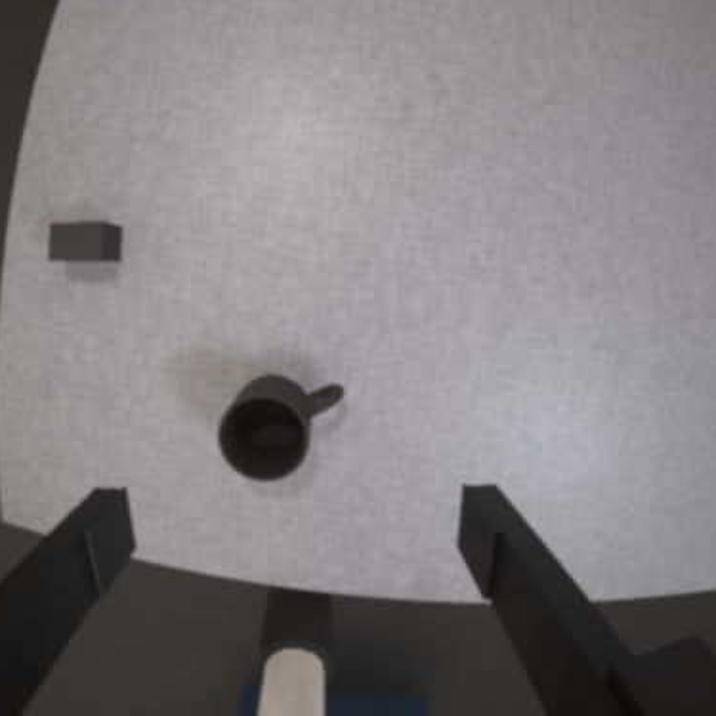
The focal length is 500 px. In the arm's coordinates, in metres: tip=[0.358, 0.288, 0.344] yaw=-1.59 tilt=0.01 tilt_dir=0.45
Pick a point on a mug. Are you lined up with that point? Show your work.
Mug: pixel (272, 426)
Going straight down, the gripper lands at: (312, 356)
Gap right in the image ≈ -0.040 m
Gap up in the image ≈ -0.067 m
Image right, in the arm's axes = (cos(yaw), sin(yaw)) = (cos(-1.59), sin(-1.59)) = (-0.019, -1.000)
Image up, in the arm's axes = (-sin(yaw), cos(yaw)) = (1.000, -0.019)
Move = gap right × image right + gap up × image up = -0.040 × (-0.019, -1.000) + (-0.067) × (1.000, -0.019) = (-0.066, 0.041) m
Target = tip + move = (0.358, 0.288) + (-0.066, 0.041) = (0.292, 0.329) m
Distance to move = √((-0.066)² + 0.041²) = 0.078 m
Lined up (within 0.02 m)? 0.078 ≥ 0.02, so no
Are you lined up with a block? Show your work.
Block: pixel (84, 241)
Going straight down, the gripper lands at: (312, 356)
Gap right in the image ≈ -0.201 m
Gap up in the image ≈ 0.114 m
Image right, in the arm's axes = (cos(yaw), sin(yaw)) = (cos(-1.59), sin(-1.59)) = (-0.019, -1.000)
Image up, in the arm's axes = (-sin(yaw), cos(yaw)) = (1.000, -0.019)
Move = gap right × image right + gap up × image up = -0.201 × (-0.019, -1.000) + 0.114 × (1.000, -0.019) = (0.118, 0.199) m
Target = tip + move = (0.358, 0.288) + (0.118, 0.199) = (0.476, 0.487) m
Distance to move = √(0.118² + 0.199²) = 0.231 m
Lined up (within 0.02 m)? 0.231 ≥ 0.02, so no
